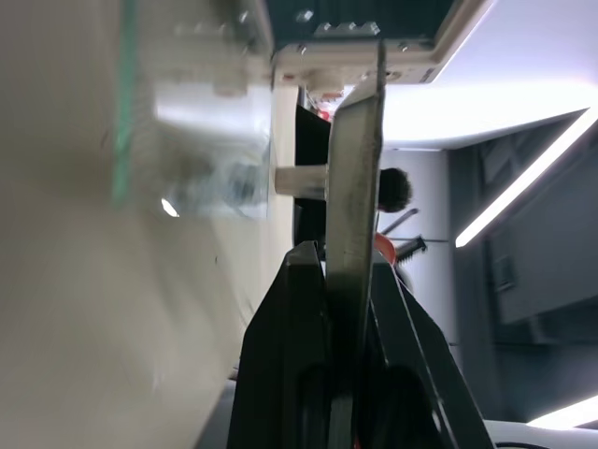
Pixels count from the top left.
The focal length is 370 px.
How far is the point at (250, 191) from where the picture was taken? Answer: Around 12.6 in
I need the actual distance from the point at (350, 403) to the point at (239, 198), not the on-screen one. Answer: Around 9.6 in
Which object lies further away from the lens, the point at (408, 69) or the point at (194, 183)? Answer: The point at (408, 69)
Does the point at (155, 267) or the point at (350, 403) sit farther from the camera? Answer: The point at (155, 267)
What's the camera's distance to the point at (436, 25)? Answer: Around 12.3 in
